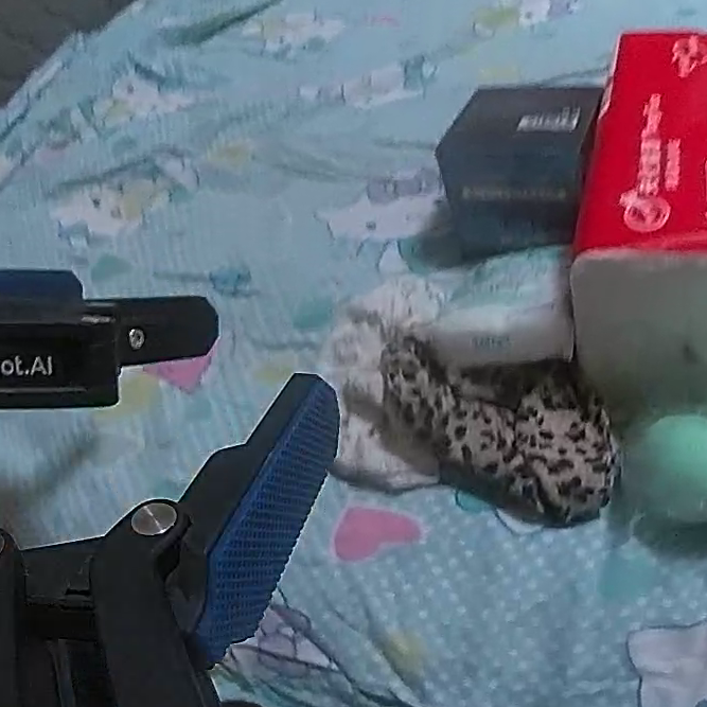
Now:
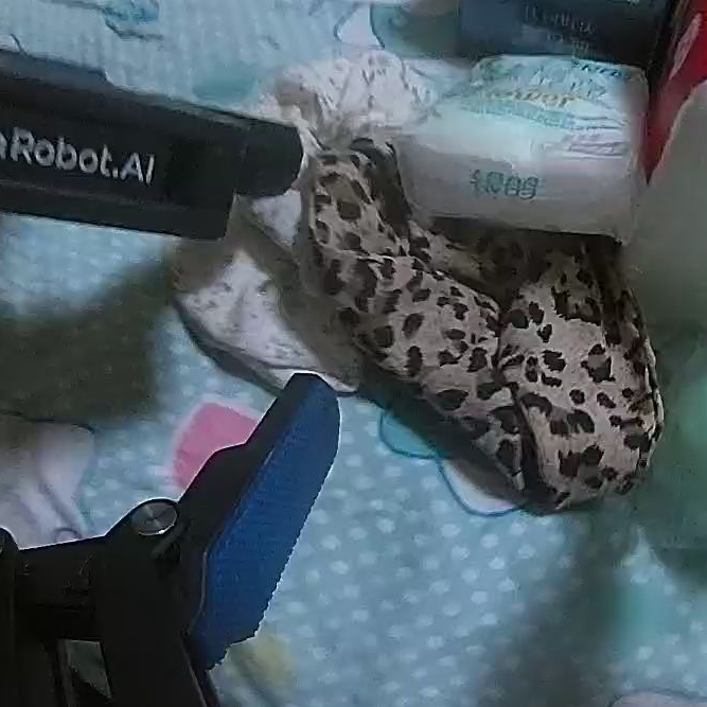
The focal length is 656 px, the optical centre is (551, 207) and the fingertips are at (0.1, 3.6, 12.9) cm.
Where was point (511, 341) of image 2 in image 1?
[520, 430]
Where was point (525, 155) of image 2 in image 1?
[499, 323]
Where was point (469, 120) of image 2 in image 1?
[465, 310]
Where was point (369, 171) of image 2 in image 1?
[417, 352]
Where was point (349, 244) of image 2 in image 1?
[413, 394]
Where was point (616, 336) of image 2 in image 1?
[586, 414]
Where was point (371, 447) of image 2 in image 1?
[452, 510]
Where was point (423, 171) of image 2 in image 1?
[446, 345]
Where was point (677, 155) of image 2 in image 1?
[580, 302]
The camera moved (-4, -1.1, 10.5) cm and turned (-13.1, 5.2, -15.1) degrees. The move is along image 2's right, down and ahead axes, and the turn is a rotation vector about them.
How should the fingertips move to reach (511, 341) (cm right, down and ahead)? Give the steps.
Match in image 1: (520, 430)
Lens distortion: too large to triangulate
Estimated depth ≈ 15.1 cm
Right of the camera = (x - centre x) × depth / focal length = (511 - 551) × 15.1 / 656 = -0.9 cm
Down from the camera = (y - centre y) × depth / focal length = (341 - 207) × 15.1 / 656 = 3.1 cm
Offset = (right, down, depth) - fingertips = (-0.9, 3.1, 15.1) - (0.1, 3.6, 12.9) = (-1.0, -0.5, 2.2) cm
Between the fingers? no
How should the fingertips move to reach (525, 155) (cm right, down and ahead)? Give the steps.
Match in image 1: (499, 323)
Lens distortion: small
Corrected for the turn = (499, 323) rotated by (13.1, -5.2, 15.1) degrees = (431, 149)
Shift in x = 431 - 525 = -94 px
Pixels from centre = 431 - 551 = -120 px
Depth = (focal length × move right - pixels from centre × move ahead) / shift = (656 × (-4) - (-120) × 10.5) / (-94) = (-2624 - (-1260)) / (-94) = -1364 / (-94) = 14.5 cm
Right of the camera = (x - centre x) × depth / focal length = (525 - 551) × 14.5 / 656 = -0.6 cm
Down from the camera = (y - centre y) × depth / focal length = (155 - 207) × 14.5 / 656 = -1.1 cm
Offset = (right, down, depth) - fingertips = (-0.6, -1.1, 14.5) - (0.1, 3.6, 12.9) = (-0.7, -4.7, 1.6) cm
Between the fingers? no
